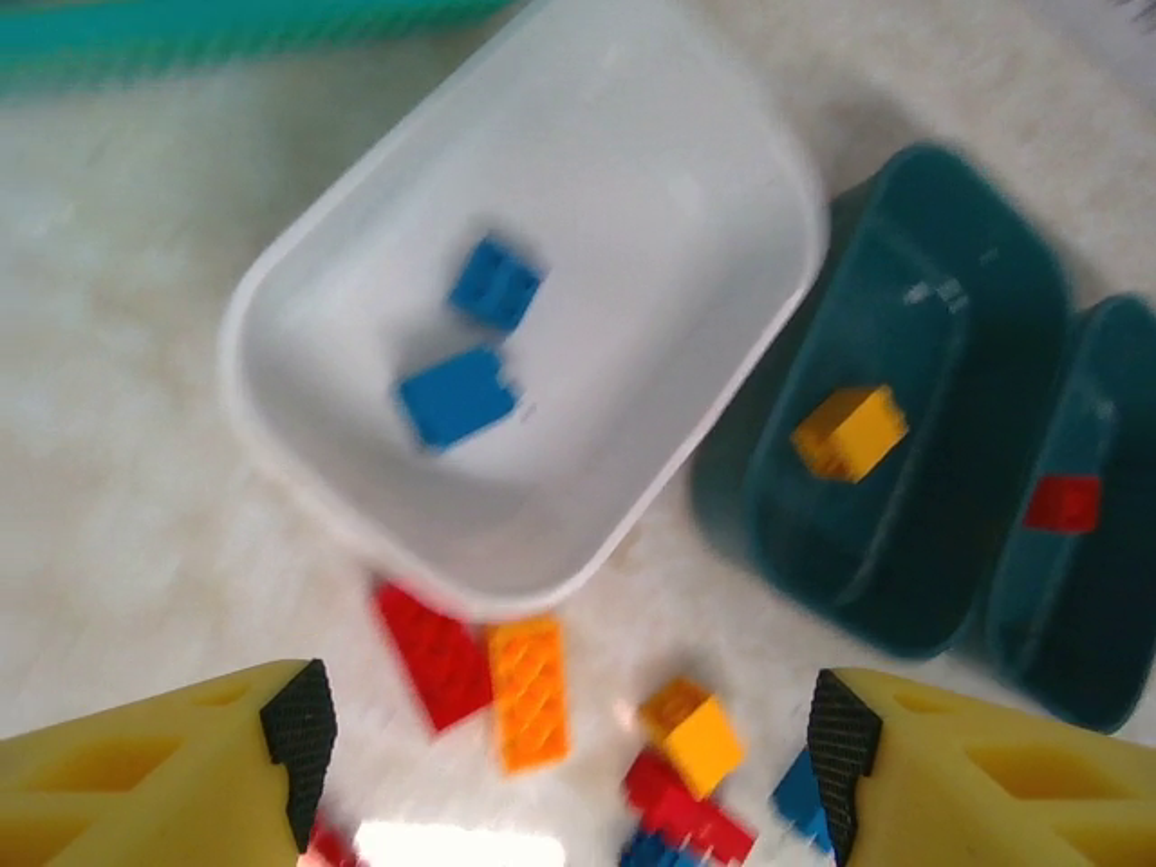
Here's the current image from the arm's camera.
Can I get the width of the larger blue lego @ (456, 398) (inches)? 1.6 in
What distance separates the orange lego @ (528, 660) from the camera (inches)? 12.3 in
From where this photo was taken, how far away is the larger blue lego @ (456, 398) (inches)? 11.1 in
